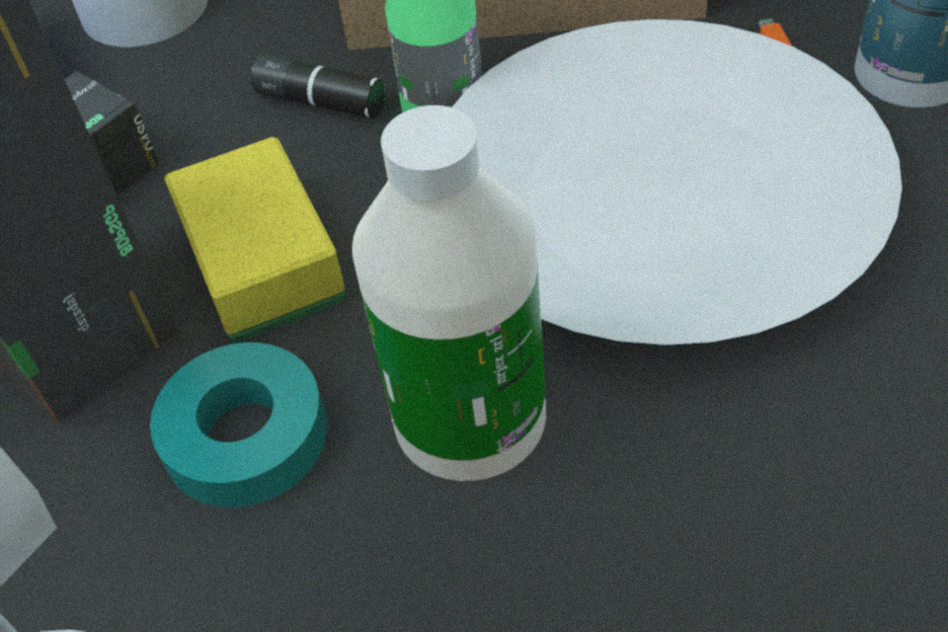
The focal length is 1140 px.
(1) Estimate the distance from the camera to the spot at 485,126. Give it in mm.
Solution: 565 millimetres
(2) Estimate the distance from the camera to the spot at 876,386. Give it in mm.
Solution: 467 millimetres
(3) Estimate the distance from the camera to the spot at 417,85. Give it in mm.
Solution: 569 millimetres
